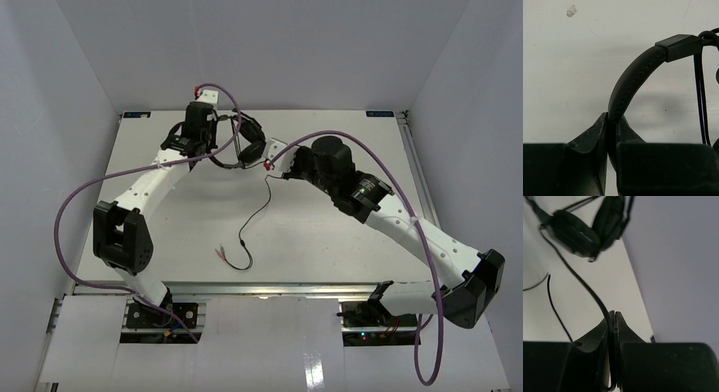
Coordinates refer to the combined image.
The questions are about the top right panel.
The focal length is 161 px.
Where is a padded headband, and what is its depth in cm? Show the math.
Location: (633, 79)
Edges: (608, 113), (659, 46)
Apparent size = sqrt((659 - 608)^2 + (113 - 46)^2) = 84 px
Real size ≈ 6.1 cm
Depth = focal length * real size / apparent size = 161 * 6.1 / 84 = 11.7 cm
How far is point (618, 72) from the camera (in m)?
0.357
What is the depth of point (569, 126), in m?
0.359
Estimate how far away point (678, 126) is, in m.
0.328
